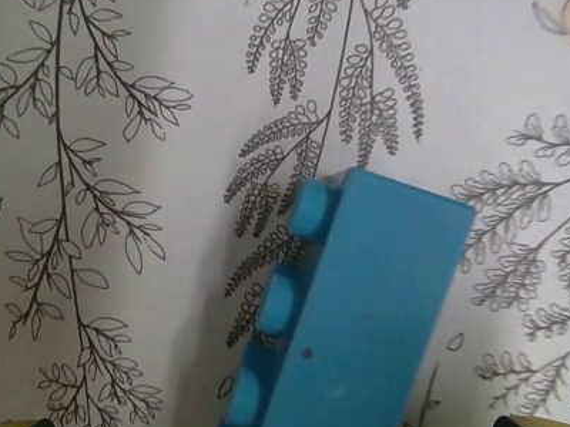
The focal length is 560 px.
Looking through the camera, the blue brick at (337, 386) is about 8 centimeters away.
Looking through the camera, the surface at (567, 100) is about 11 centimeters away.
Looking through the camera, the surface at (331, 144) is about 11 centimeters away.
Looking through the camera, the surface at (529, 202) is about 11 centimeters away.
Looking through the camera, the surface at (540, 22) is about 11 centimeters away.
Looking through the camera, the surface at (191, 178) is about 11 centimeters away.
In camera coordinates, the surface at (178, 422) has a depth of 11 centimeters.
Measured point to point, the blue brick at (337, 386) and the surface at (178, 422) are 5 centimeters apart.
